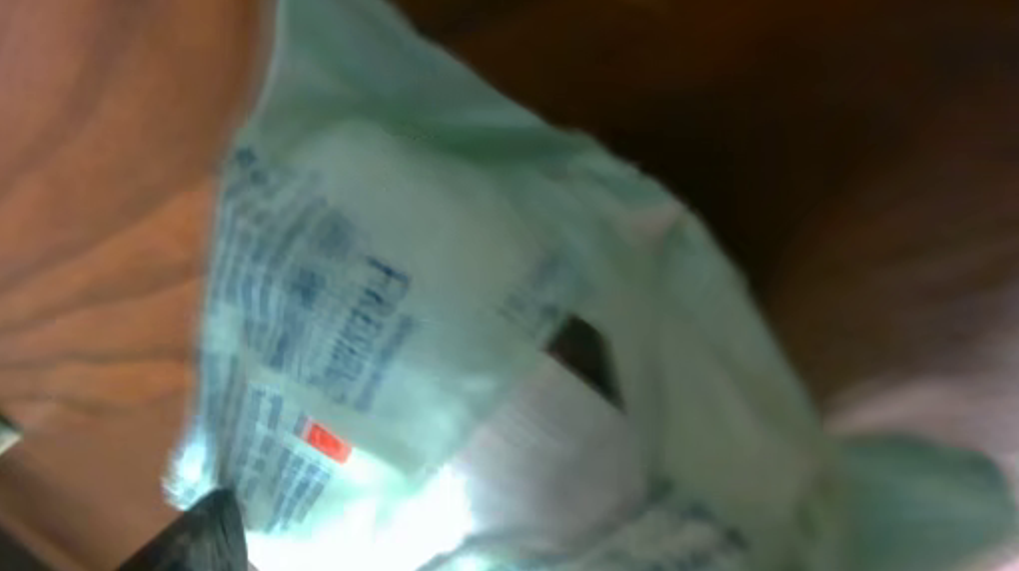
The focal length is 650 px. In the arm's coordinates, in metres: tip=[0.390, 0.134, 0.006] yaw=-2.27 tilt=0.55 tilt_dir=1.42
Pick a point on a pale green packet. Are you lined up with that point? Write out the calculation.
Pale green packet: at (516, 496)
Going straight down, the gripper lands at: (432, 530)
Gap right in the picture ≈ 0.014 m
Gap up in the picture ≈ 0.026 m
Picture right, in the arm's axes = (cos(yaw), sin(yaw)) = (cos(-2.27), sin(-2.27)) = (-0.644, -0.765)
Picture up, in the arm's axes = (-sin(yaw), cos(yaw)) = (0.765, -0.644)
Move = gap right × picture right + gap up × picture up = 0.014 × (-0.644, -0.765) + 0.026 × (0.765, -0.644) = (0.011, -0.027) m
Goal = tip + move = (0.390, 0.134) + (0.011, -0.027) = (0.401, 0.107) m
Distance to move = √(0.011² + (-0.027)²) = 0.029 m
Lined up (within 0.02 m)? 0.029 ≥ 0.02, so no
